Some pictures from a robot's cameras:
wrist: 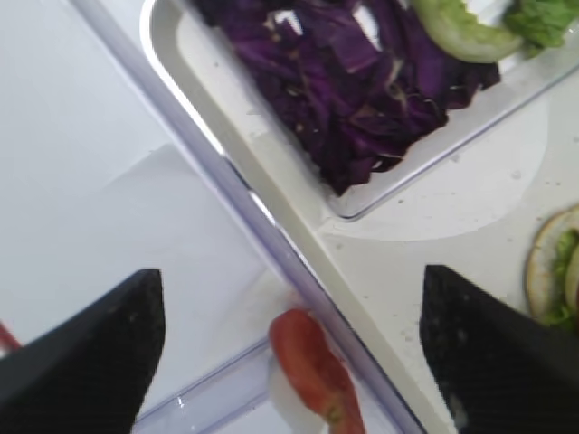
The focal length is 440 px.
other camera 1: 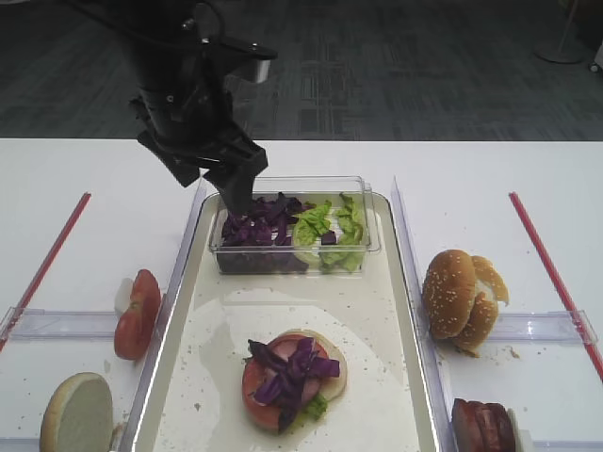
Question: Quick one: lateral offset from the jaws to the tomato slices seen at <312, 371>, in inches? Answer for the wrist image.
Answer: right 0.4

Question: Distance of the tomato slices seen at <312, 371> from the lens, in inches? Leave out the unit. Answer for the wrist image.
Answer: 8.5

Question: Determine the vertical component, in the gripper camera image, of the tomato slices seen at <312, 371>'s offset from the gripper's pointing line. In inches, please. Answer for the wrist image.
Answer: down 3.4

